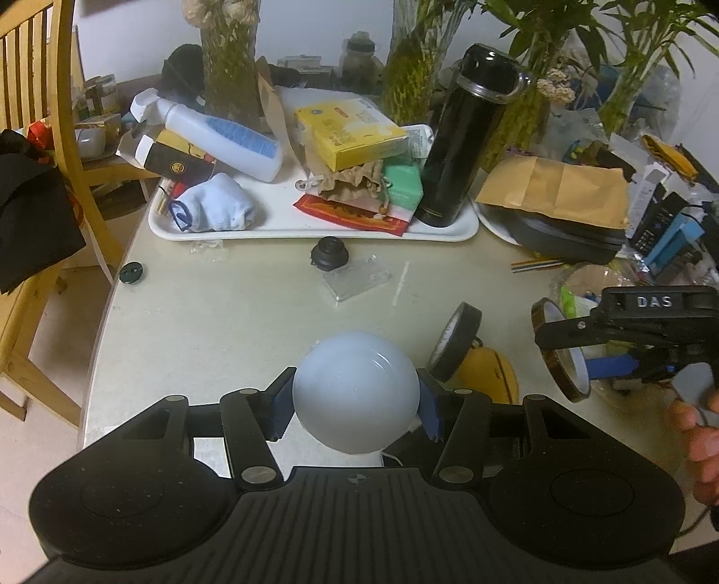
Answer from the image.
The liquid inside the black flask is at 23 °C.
the depth at the black flask @ (x=472, y=134)? Answer in cm. Leave out the unit. 32.0
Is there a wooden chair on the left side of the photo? Yes, there is.
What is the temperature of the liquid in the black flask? 23 °C
For a two-finger grasp, how wide is the pale white ball @ (x=354, y=382)? Answer in cm. Leave out the unit. 5.1
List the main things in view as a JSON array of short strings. ["white ball", "black gripper", "white tray", "spray bottle", "yellow box", "black flask", "rolls of tape", "wooden chair", "glass vases with plants", "brown paper envelope", "blue and white cloth", "table"]
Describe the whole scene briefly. A black gripper holds a round white object above a pale, cluttered table. Behind it are a white tray of household items, a black flask and vases of plants, with a wooden chair to the left. On the right, a hand is near a black tool marked DAS, beside rolls of tape and assorted clutter.
